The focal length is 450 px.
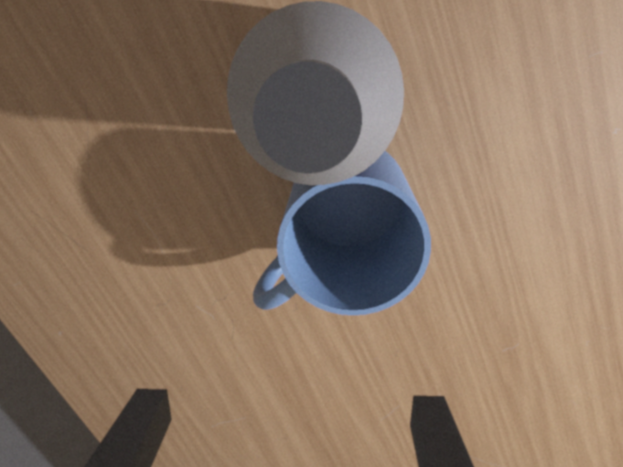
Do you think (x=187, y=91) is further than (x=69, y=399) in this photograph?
No

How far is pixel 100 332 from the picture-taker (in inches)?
13.20

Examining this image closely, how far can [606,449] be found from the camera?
35.6cm

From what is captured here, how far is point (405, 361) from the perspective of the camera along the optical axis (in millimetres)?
332

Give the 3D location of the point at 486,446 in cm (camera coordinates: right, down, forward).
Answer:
(14.2, 17.3, 36.1)

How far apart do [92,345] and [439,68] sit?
309mm

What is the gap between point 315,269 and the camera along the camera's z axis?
249mm

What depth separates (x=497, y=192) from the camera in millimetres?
277

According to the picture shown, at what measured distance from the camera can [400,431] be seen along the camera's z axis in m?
0.359

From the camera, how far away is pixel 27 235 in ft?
1.005

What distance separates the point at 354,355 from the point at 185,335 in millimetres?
126

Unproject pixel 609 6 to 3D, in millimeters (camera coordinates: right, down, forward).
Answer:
(157, -119, 234)

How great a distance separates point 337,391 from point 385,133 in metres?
0.244

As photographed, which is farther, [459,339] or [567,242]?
[459,339]

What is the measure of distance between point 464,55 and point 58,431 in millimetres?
667

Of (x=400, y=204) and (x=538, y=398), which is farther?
(x=538, y=398)

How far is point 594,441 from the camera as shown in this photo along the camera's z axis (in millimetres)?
353
